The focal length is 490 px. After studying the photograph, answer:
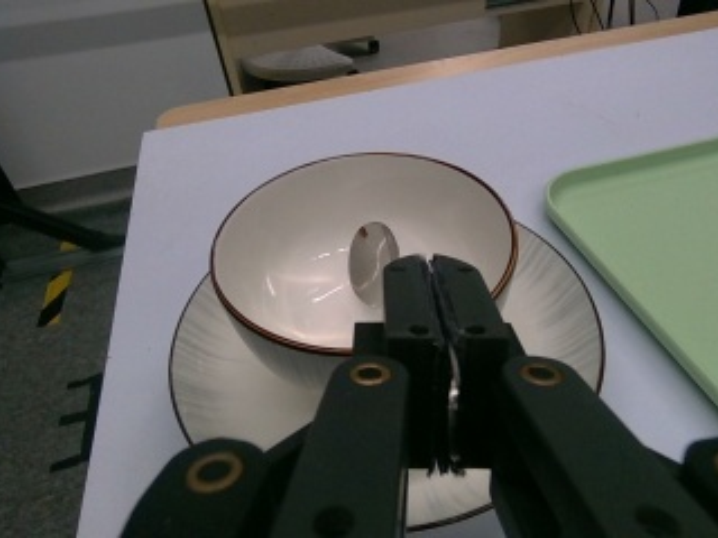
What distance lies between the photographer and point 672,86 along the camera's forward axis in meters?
0.408

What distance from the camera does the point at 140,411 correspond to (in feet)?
0.746

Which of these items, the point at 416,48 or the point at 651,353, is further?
the point at 416,48

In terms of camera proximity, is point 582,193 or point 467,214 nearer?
point 467,214

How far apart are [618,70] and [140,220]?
16.89 inches

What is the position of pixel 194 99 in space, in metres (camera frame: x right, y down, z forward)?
(-0.458, -0.472, 1.370)

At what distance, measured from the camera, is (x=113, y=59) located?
49.15 inches

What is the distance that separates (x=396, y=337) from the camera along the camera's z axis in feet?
0.269

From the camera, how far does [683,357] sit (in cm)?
20.4

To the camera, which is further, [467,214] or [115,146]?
[115,146]

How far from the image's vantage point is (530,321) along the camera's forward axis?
8.75 inches

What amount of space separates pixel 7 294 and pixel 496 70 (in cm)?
125.0

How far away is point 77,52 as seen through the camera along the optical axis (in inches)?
47.98

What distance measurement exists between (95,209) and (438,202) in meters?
1.464

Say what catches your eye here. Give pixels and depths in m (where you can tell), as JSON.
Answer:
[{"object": "pale spoon", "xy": [371, 254]}, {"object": "bowl", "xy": [283, 240], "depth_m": 0.219}]

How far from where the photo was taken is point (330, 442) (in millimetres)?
60

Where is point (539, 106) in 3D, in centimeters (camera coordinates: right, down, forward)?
(15.0, -13.5, 39.9)

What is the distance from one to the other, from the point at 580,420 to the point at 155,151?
40.5 centimetres
